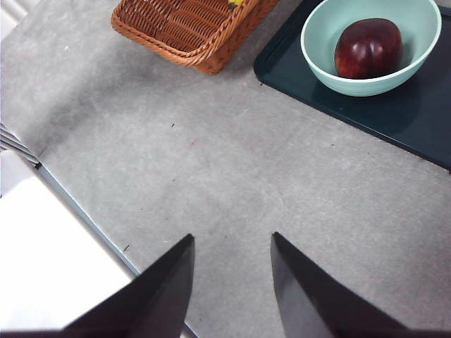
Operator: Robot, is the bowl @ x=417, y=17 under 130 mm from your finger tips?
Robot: no
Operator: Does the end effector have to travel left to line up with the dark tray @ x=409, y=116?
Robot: no
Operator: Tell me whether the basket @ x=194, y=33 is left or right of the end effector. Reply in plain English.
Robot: Relative to my fingers, the basket is on my left.
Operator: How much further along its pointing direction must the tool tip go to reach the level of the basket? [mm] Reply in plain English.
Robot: Looking down the gripper's axis, the fingertips are behind the basket by 384 mm.
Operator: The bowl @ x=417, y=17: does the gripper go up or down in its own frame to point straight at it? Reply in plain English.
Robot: To aim directly at the bowl @ x=417, y=17, the end effector must shift, in its own frame, up.
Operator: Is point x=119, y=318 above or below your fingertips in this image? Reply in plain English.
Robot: In the image, point x=119, y=318 is below the fingertips.
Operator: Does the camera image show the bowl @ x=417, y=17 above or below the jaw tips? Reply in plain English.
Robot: In the camera image, the bowl @ x=417, y=17 is above the jaw tips.
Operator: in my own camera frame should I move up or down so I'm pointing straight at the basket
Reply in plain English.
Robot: To point straight at the basket, the robot's hand shifts in its camera picture up.
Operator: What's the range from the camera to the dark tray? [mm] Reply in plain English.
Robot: The estimated depth of the dark tray from the camera is 308 mm.
